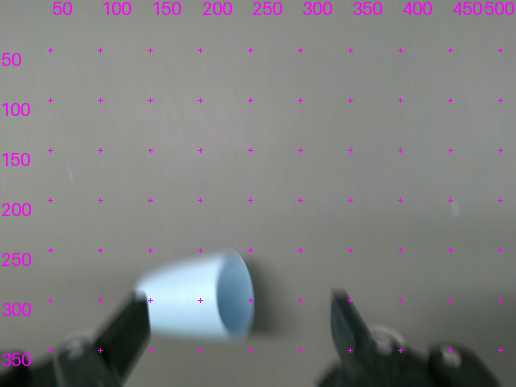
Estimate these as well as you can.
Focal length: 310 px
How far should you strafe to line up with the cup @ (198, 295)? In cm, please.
Roughly 4.6 centimeters left.
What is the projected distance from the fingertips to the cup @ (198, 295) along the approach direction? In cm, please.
I'd say 11.6 centimeters.
